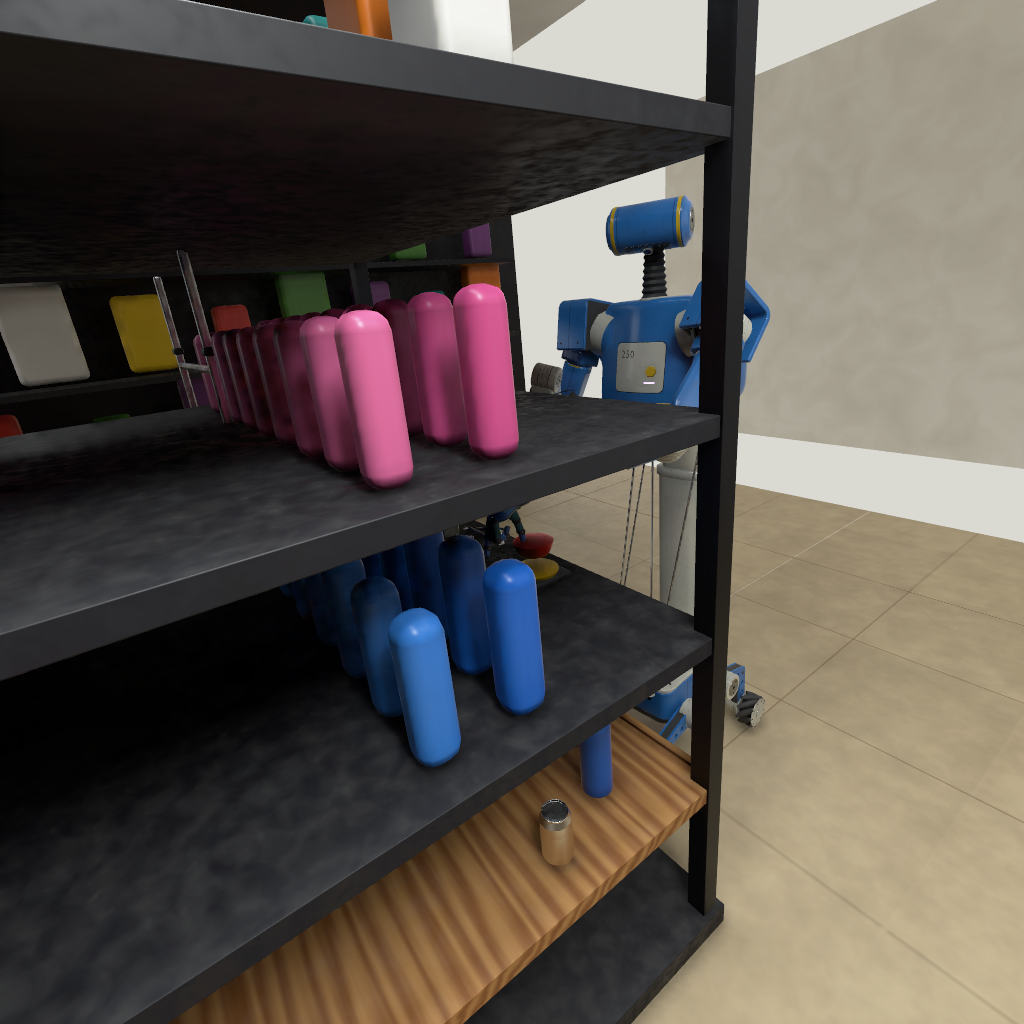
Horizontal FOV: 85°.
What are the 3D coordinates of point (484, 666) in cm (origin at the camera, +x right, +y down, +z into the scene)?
(-5.2, 29.2, 104.8)

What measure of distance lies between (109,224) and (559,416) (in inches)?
34.27

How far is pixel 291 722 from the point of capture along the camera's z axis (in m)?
0.991

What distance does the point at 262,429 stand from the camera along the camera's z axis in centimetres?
112.4

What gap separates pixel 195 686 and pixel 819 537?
350.0cm

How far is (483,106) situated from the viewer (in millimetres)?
592

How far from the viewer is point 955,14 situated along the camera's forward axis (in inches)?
153.50

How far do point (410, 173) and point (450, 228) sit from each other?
60.8 cm

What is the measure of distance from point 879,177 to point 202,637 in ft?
18.884

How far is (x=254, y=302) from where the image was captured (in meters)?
3.364

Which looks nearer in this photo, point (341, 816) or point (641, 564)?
point (341, 816)

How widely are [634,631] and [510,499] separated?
572mm

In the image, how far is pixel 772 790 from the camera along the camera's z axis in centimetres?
178.1

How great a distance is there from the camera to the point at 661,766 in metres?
1.323

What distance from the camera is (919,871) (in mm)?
1498

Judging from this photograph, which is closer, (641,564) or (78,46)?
(78,46)

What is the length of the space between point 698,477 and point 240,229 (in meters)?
1.051

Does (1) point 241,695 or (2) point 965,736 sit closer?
(1) point 241,695

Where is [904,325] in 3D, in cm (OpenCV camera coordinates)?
(329.0, -156.3, 464.5)

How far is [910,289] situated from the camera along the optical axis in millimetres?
4544

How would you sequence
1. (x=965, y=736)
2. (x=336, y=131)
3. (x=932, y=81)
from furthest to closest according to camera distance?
(x=932, y=81), (x=965, y=736), (x=336, y=131)

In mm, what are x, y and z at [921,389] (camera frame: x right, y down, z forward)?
(3454, -1033, 4673)

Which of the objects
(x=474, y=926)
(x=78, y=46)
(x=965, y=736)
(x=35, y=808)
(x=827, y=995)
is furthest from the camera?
(x=965, y=736)
